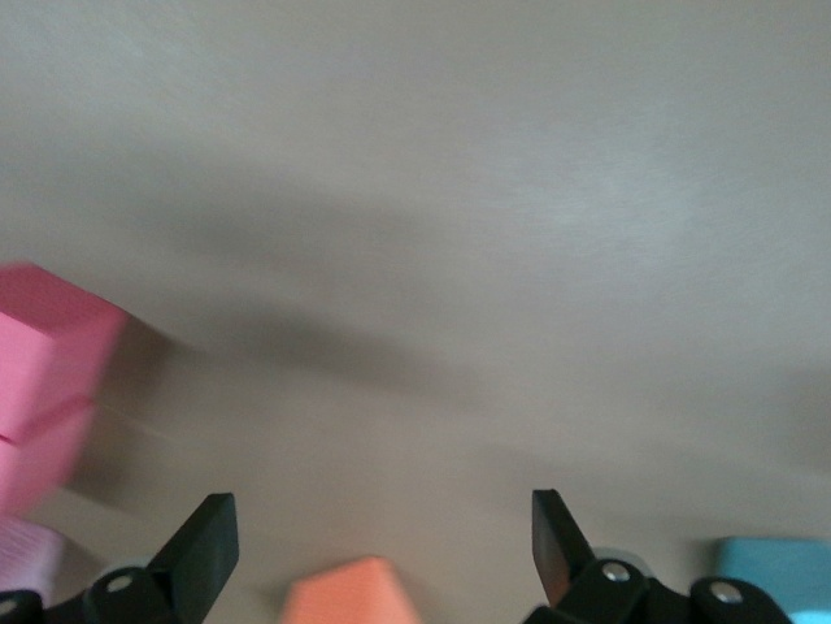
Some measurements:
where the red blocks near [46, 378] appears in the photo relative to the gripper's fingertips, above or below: Above.
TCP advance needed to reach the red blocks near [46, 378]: 3 inches.
